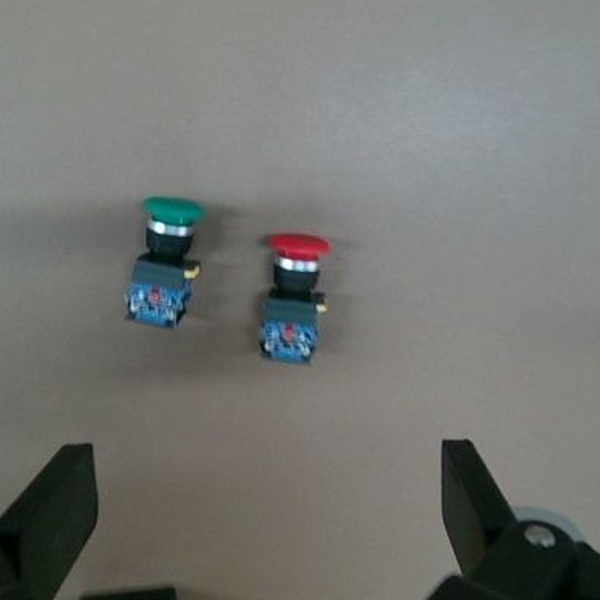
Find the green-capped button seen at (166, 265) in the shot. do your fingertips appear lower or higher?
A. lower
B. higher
A. lower
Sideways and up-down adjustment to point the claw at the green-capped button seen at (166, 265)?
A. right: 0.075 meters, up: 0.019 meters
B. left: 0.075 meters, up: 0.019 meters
B. left: 0.075 meters, up: 0.019 meters
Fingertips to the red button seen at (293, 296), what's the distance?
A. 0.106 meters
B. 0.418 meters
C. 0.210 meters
C. 0.210 meters
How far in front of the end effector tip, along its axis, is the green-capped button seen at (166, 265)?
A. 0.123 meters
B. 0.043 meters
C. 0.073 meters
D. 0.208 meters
D. 0.208 meters
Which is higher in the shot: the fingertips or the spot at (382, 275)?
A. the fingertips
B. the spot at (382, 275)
B. the spot at (382, 275)
